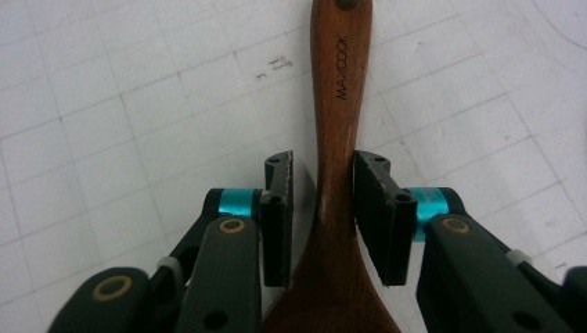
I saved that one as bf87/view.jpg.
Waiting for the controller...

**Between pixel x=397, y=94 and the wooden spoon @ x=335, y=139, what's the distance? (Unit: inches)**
1.7 inches

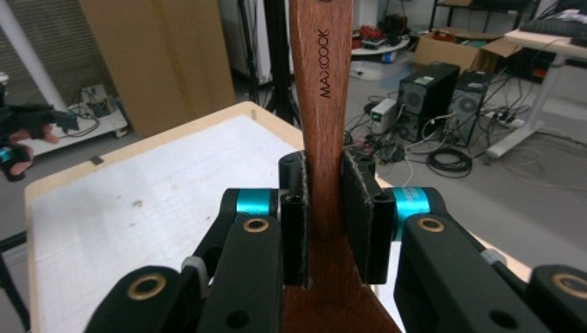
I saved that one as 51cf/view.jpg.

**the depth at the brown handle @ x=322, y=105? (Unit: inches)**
3.6 inches

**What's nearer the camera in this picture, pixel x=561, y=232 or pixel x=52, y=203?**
Pixel x=52, y=203

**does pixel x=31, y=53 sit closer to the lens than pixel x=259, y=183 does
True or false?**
False

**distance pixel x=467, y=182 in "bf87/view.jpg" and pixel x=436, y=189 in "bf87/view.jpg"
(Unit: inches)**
1.8 inches

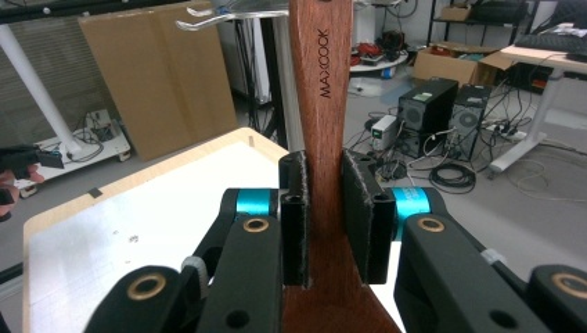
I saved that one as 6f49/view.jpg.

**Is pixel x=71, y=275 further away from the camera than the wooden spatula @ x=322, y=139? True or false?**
True

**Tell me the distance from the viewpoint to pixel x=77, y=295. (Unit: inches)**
19.1 inches

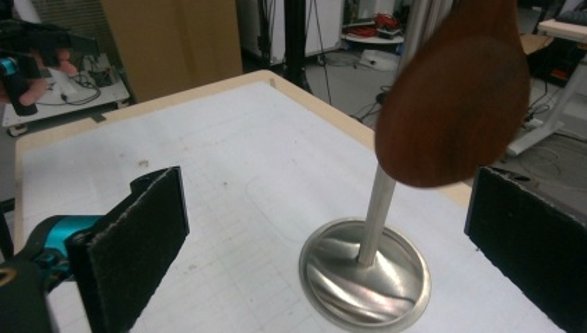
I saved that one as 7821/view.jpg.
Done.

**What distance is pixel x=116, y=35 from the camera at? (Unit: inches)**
67.2 inches

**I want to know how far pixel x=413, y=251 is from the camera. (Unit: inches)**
14.2 inches

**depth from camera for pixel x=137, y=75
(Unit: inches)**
73.8 inches

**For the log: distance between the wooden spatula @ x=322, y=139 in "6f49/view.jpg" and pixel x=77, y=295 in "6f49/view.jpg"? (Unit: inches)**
22.6 inches

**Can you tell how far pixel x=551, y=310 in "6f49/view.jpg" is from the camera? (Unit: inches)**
1.9 inches

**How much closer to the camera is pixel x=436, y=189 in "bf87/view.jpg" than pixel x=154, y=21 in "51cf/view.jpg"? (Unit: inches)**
67.1 inches

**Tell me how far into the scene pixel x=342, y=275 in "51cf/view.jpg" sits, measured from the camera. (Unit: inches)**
3.9 inches

